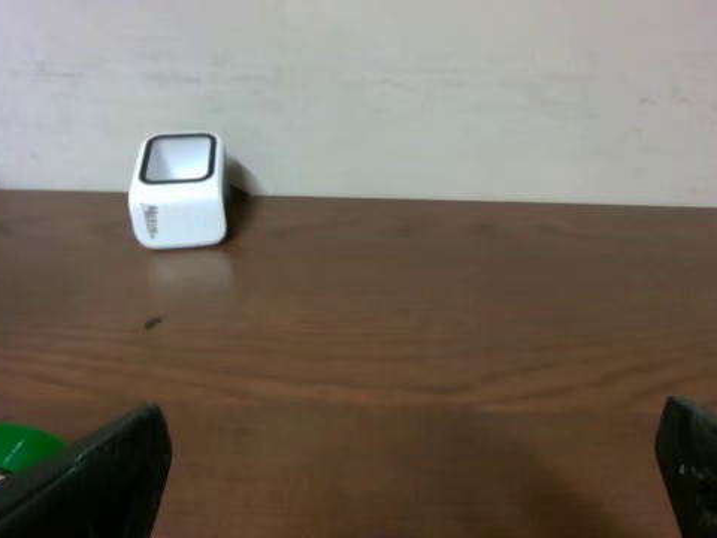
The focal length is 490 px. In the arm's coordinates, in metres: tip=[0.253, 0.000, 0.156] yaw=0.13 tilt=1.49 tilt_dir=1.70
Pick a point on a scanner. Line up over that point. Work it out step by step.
Scanner: at (178, 190)
Where the gripper would land: below the image
Offset right in the image ≈ -0.221 m
Offset up in the image ≈ 0.377 m
Image right, in the arm's axes = (cos(yaw), sin(yaw)) = (cos(0.13), sin(0.13)) = (0.992, 0.130)
Image up, in the arm's axes = (-sin(yaw), cos(yaw)) = (-0.130, 0.992)
Move = offset right · image right + offset up · image up = -0.221 · (0.992, 0.130) + 0.377 · (-0.130, 0.992) = (-0.268, 0.345) m
Target = tip + move = (0.253, 0.000) + (-0.268, 0.345) = (-0.015, 0.345) m
Length of the move = √((-0.268)² + 0.345²) = 0.437 m
Lined up before the move (within 0.02 m)? 0.437 ≥ 0.02, so no
